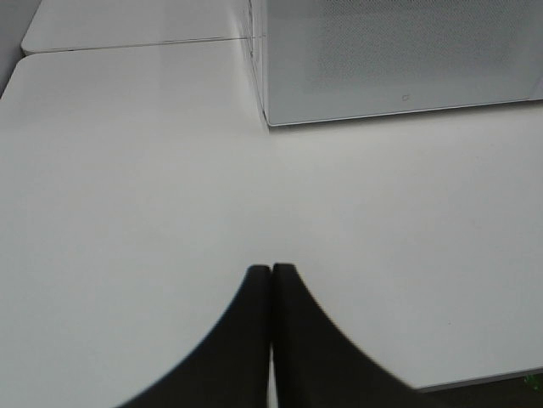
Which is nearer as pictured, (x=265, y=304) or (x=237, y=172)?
(x=265, y=304)

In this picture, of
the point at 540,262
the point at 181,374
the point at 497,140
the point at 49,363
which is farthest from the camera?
the point at 497,140

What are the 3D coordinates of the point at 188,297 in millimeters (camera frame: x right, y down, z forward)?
(-76, 104, 394)

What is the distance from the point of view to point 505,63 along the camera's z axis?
1.683ft

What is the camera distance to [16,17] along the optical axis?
68.3cm

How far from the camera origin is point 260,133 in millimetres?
544

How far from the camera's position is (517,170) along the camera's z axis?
49.6 centimetres

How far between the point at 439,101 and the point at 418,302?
27.8 centimetres

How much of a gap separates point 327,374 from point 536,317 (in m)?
0.40

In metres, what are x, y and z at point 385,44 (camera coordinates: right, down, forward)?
(0.129, -0.156, 0.469)

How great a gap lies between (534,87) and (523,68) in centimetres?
4.5

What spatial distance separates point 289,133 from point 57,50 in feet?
1.37

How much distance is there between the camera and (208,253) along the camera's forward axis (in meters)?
0.42

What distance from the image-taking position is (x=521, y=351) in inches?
14.12

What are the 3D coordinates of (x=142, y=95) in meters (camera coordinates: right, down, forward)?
(-0.181, -0.128, 0.600)

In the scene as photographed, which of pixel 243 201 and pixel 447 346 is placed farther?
pixel 243 201

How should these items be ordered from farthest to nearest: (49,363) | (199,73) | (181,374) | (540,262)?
1. (199,73)
2. (540,262)
3. (49,363)
4. (181,374)

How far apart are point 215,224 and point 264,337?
372 mm

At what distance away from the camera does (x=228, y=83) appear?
61.7 centimetres

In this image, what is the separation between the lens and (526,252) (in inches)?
16.64

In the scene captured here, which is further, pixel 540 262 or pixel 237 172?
pixel 237 172

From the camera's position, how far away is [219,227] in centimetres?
44.6

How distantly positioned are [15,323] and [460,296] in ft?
1.33
